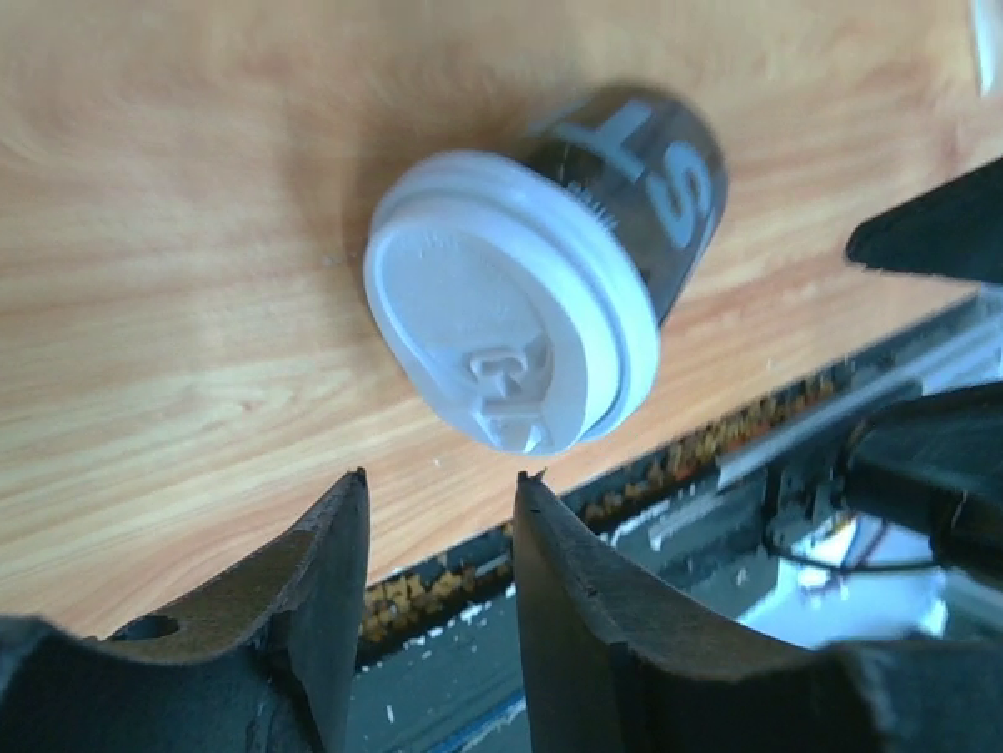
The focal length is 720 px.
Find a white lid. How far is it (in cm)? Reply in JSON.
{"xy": [505, 290], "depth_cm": 17.1}
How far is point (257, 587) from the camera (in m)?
0.088
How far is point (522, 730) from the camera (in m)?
0.338
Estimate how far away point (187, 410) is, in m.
0.201
